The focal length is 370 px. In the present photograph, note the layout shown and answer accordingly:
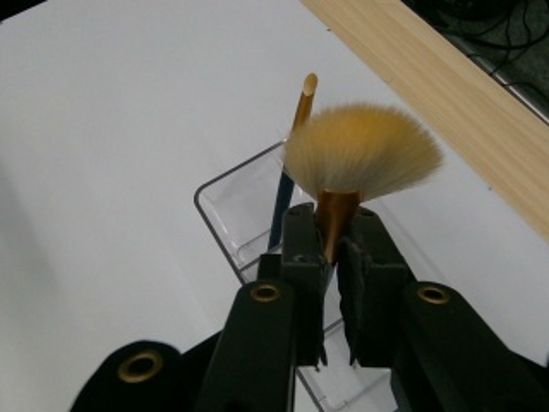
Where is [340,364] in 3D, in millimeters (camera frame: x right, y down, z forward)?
(42, 101, 234)

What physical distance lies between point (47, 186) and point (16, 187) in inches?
0.99

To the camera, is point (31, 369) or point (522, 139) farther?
point (522, 139)

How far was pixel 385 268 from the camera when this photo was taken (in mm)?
76

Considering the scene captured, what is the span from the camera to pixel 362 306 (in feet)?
0.254

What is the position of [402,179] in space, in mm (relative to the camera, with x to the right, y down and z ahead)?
(34, -7, 98)

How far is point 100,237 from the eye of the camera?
11.13 inches

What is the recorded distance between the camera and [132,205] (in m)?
0.291

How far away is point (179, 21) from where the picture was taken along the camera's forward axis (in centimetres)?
36.1

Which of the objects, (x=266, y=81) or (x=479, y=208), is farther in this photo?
(x=266, y=81)

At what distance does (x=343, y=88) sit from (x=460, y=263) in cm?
17.0

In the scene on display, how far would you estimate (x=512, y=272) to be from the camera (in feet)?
0.820

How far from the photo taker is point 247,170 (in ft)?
0.615

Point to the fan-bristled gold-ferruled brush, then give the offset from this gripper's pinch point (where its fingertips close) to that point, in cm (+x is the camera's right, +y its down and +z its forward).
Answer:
(359, 153), offset (0.8, -2.0, -1.8)

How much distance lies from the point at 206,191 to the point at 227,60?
0.202 metres

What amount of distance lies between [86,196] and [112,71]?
12.4 cm

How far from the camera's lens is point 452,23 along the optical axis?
130.5 centimetres

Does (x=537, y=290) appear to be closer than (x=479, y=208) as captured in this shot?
Yes
